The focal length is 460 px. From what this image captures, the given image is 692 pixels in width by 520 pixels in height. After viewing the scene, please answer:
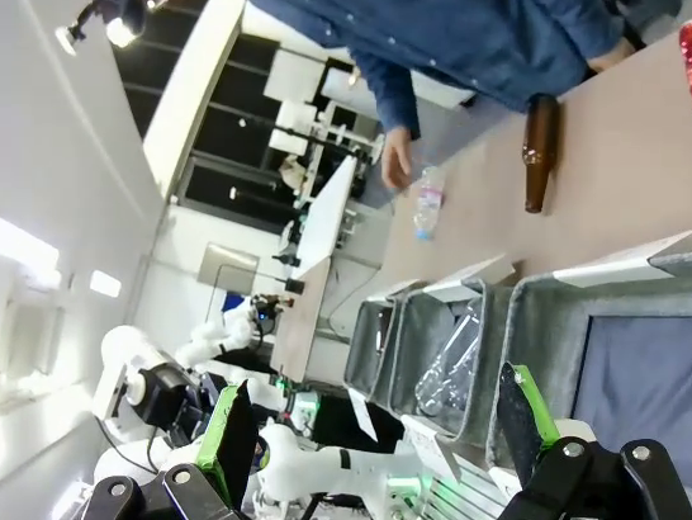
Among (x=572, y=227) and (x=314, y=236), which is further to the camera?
(x=314, y=236)

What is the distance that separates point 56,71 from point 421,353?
10.247ft

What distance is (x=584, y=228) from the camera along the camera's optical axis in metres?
0.524

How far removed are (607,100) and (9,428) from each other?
3.572 m

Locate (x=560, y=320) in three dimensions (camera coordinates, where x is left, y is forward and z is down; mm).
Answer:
(-246, 489, 67)

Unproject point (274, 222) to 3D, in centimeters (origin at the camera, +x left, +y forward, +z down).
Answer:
(86.9, 555.8, -45.8)

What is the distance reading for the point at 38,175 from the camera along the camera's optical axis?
2646 millimetres

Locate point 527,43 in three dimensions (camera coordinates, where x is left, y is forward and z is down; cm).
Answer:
(-27.1, 60.7, -32.7)

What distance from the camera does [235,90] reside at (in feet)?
17.501

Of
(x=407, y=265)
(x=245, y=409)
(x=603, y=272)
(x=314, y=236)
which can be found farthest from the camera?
(x=314, y=236)

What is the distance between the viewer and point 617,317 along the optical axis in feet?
1.436

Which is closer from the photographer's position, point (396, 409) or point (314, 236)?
point (396, 409)

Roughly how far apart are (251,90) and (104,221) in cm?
243.5

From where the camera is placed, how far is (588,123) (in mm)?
536

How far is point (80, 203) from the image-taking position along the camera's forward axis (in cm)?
343.6

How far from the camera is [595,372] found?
1.475 ft

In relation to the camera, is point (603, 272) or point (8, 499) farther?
point (8, 499)

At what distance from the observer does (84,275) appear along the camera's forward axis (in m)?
3.704

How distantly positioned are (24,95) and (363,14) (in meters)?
2.640

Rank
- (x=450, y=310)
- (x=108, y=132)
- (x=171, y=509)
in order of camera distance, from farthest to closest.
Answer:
(x=108, y=132), (x=450, y=310), (x=171, y=509)

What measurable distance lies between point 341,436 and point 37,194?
2.574 meters

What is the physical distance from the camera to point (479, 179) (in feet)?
2.599

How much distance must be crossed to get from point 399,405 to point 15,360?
3.040 m
